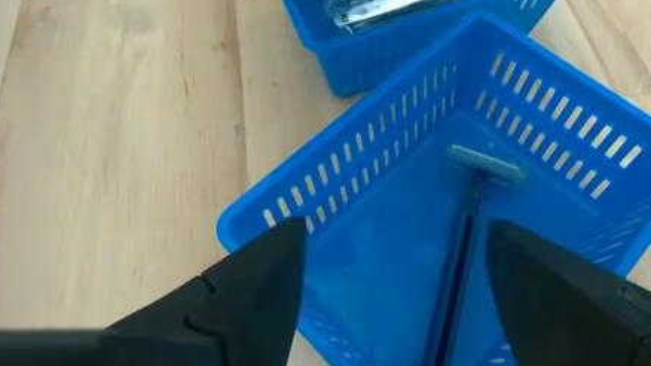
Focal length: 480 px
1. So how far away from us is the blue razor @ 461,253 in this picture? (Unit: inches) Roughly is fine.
8
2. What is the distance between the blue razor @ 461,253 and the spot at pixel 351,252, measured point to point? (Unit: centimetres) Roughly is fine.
5
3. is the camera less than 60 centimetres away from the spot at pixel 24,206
yes
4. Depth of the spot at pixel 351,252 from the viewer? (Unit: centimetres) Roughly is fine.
22
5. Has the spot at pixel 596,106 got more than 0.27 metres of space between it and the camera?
no
